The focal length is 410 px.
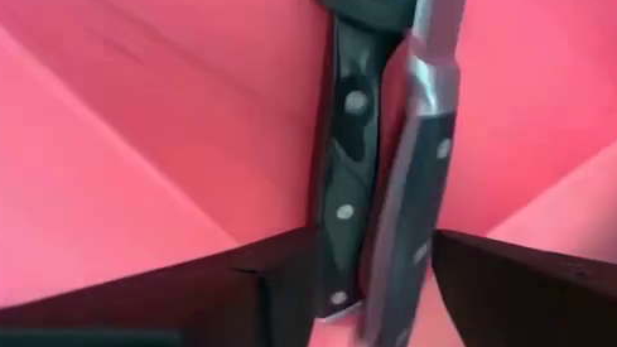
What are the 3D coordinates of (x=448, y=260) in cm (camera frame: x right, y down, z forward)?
(3.4, 2.1, 9.6)

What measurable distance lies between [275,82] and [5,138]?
0.076m

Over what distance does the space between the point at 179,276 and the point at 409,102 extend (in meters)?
0.068

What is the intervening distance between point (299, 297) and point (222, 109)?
0.229 ft

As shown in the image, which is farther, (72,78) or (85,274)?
(85,274)

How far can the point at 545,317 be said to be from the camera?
0.201 feet

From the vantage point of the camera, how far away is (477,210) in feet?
0.540

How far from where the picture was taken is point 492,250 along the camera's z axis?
77 millimetres

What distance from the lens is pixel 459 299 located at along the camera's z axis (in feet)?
0.297

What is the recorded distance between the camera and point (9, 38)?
0.111m

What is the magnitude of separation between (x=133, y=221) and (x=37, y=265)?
0.110ft

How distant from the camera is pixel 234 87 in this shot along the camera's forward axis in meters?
0.126

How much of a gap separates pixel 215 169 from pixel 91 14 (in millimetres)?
54

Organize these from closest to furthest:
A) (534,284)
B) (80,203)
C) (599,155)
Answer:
1. (534,284)
2. (80,203)
3. (599,155)

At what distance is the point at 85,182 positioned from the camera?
0.427 feet

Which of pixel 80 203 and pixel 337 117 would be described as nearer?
pixel 337 117

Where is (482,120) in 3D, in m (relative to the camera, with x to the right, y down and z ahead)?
(0.065, -0.020, 0.147)

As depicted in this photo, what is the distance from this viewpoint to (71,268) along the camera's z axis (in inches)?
5.58

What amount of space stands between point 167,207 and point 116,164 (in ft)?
0.067

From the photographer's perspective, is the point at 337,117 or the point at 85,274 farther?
the point at 85,274

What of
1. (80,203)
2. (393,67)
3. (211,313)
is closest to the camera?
(211,313)

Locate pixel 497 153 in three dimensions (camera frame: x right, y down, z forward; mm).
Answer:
(74, -8, 155)

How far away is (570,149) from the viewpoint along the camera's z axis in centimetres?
16.1
